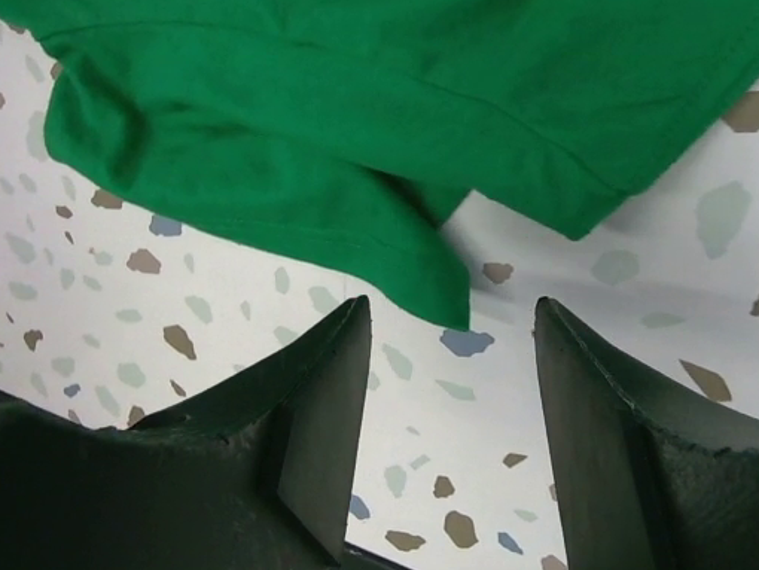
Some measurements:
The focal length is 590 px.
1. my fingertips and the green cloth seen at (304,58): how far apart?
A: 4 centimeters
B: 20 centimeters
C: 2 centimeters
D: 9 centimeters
D
